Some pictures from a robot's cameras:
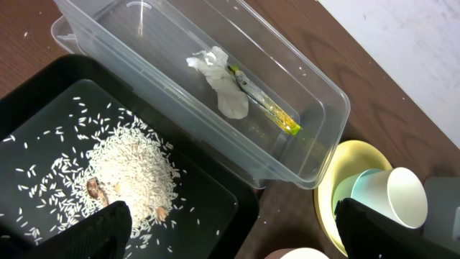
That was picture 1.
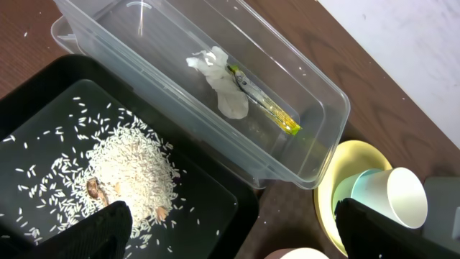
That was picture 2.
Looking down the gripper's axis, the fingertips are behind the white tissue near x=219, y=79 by 22.4 cm.
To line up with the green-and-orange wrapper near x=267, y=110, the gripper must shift right.
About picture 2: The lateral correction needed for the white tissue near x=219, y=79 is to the left.
